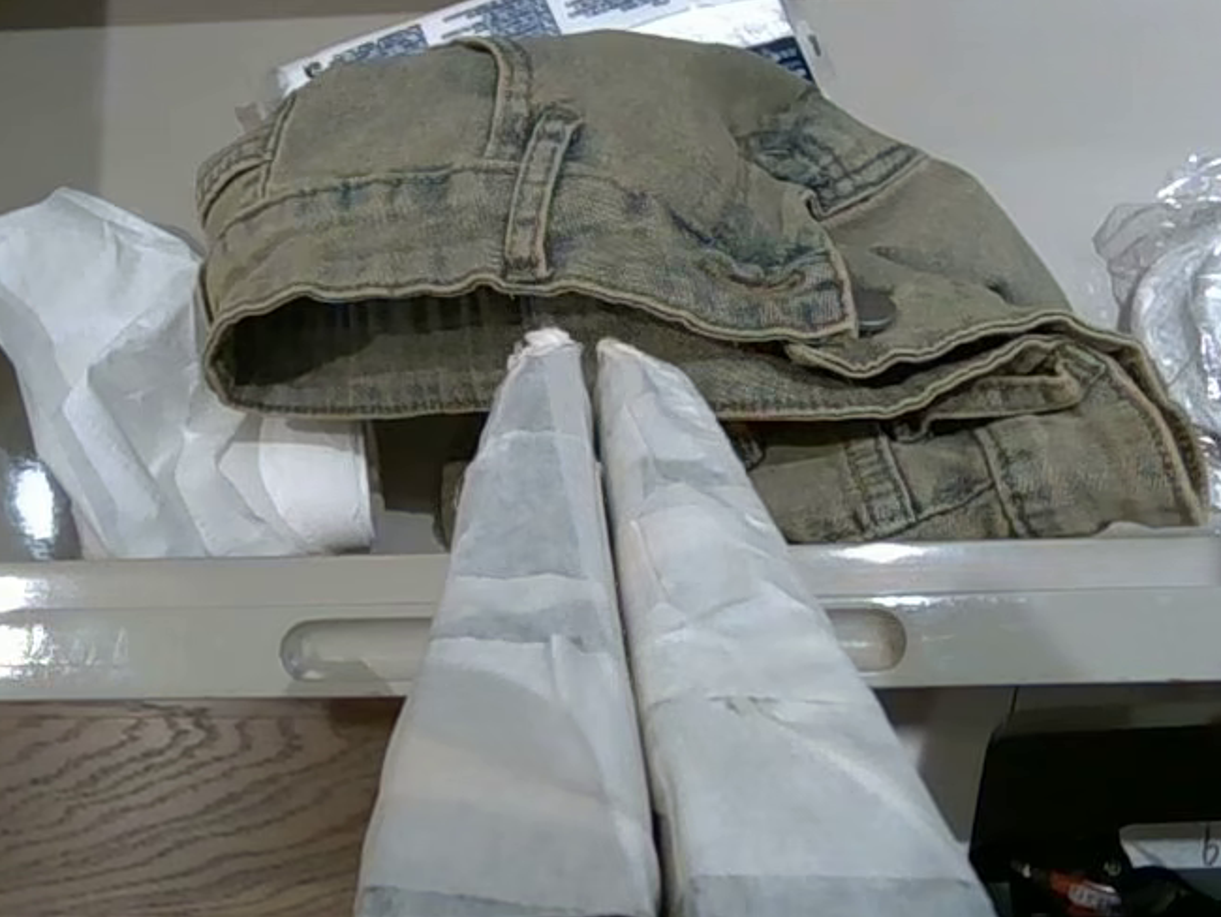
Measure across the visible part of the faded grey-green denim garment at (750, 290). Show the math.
Real size ≈ 27.7 cm
Endpoints: (209, 161), (1159, 389)
Apparent size = √((1159 − 209)² + (389 − 161)²) = 977 px
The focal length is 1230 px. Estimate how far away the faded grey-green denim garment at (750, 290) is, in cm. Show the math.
Depth = focal length × real size ÷ apparent size = 1230 × 27.7 ÷ 977 = 34.9 cm
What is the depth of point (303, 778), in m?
0.838
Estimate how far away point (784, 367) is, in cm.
31.4
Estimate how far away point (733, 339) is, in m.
0.313
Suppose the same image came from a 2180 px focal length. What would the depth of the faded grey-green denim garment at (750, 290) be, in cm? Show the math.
Depth = focal length × real size ÷ apparent size = 2180 × 27.7 ÷ 977 = 61.8 cm
